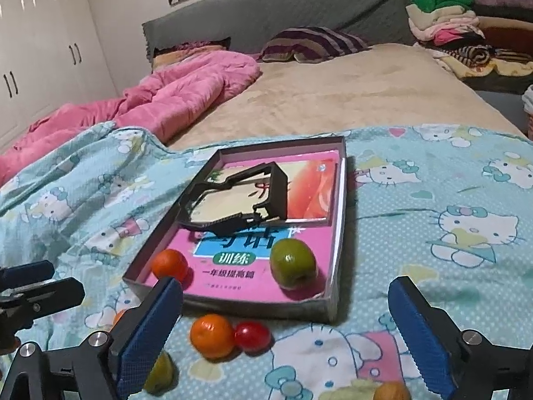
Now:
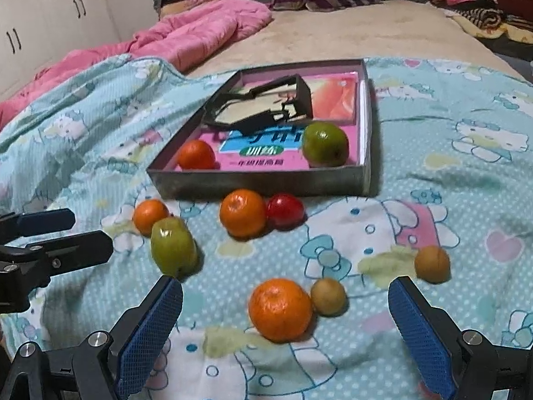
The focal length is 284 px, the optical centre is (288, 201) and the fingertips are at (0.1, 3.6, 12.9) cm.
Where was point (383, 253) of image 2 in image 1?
[343, 387]
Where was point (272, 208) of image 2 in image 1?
[238, 336]
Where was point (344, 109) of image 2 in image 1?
[320, 206]
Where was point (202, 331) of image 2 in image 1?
out of view
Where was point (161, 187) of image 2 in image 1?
[138, 294]
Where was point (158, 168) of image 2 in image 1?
[133, 278]
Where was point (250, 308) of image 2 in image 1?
out of view
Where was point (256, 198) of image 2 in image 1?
[222, 327]
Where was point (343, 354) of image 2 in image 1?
out of view
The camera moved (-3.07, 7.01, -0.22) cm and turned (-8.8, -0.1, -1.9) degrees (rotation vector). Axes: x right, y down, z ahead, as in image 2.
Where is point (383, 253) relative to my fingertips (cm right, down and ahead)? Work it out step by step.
Match in image 1: (343, 387)
Lens distortion: too large to triangulate
Depth by eye ≈ 18.9 cm
Right of the camera ≈ 6.7 cm
Down from the camera ≈ 3.7 cm
From the fingertips = (right, down, depth) − fingertips = (6.7, 3.7, 18.9) − (0.1, 3.6, 12.9) = (6.6, 0.1, 6.0) cm
Would closing now pinch that exact spot? no
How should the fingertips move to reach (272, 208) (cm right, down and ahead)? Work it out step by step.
Match in image 1: (238, 336)
Lens distortion: too large to triangulate
Depth by eye ≈ 22.8 cm
Right of the camera = (x − centre x) × depth ÷ focal length = (272 − 288) × 22.8 ÷ 284 = -1.3 cm
Down from the camera = (y − centre y) × depth ÷ focal length = (208 − 201) × 22.8 ÷ 284 = 0.6 cm
From the fingertips = (right, down, depth) − fingertips = (-1.3, 0.6, 22.8) − (0.1, 3.6, 12.9) = (-1.4, -3.0, 9.9) cm
Would closing now pinch that exact spot? no
